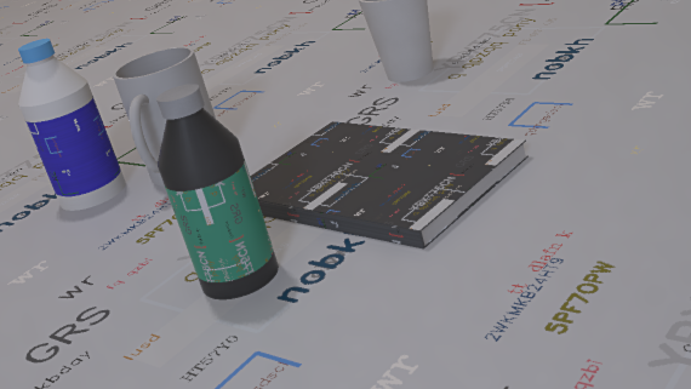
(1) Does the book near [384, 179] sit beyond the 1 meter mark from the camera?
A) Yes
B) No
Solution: B
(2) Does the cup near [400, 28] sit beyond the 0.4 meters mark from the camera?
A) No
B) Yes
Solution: B
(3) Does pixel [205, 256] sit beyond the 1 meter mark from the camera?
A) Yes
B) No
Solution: B
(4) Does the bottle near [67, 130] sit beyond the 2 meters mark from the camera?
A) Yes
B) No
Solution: B
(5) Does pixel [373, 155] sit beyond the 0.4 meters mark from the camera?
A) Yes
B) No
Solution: A
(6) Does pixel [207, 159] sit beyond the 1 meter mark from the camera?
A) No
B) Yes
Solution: A
